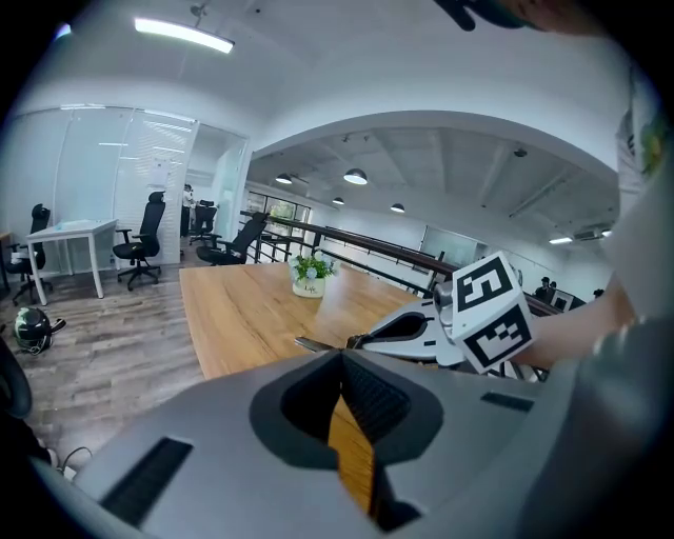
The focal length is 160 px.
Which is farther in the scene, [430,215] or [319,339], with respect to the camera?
[430,215]

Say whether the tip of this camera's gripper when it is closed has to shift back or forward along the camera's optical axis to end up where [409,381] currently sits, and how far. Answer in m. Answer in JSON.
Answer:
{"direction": "back", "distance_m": 0.051}

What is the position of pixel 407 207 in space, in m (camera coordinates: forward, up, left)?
(5.154, 2.195, -2.521)

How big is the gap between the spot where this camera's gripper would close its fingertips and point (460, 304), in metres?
0.109

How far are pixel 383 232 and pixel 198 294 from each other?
20.102ft

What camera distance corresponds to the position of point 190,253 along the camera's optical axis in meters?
2.538

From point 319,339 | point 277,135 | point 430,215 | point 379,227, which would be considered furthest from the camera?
point 379,227

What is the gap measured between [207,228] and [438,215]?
6792 mm

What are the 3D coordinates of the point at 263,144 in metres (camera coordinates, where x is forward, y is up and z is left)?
(2.177, 2.148, 1.232)

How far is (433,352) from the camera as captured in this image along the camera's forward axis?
0.136 metres

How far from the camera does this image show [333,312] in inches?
20.79

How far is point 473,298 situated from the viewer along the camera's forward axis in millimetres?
114

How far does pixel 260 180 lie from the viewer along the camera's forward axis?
4.658 meters

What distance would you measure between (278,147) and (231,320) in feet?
9.268

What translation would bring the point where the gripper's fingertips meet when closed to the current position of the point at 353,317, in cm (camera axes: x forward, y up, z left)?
(41.6, -10.9, -5.2)

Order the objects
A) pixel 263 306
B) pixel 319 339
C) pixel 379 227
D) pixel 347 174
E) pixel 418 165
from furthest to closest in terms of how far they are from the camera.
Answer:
pixel 379 227 > pixel 418 165 > pixel 347 174 > pixel 263 306 > pixel 319 339

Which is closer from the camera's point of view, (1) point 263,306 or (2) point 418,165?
(1) point 263,306

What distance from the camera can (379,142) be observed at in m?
2.982

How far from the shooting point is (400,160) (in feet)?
11.542

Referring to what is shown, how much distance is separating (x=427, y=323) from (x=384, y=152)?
4.420 meters

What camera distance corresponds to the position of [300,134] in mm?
1657

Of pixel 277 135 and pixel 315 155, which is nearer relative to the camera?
pixel 277 135

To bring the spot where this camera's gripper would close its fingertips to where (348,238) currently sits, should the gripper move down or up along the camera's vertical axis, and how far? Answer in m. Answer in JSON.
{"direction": "up", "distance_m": 0.333}

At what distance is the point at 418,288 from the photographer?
1.089 meters

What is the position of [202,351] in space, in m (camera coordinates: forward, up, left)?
(0.243, -0.163, 0.266)

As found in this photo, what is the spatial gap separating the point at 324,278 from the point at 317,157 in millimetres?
5025

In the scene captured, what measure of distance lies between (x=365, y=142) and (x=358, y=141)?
179 mm
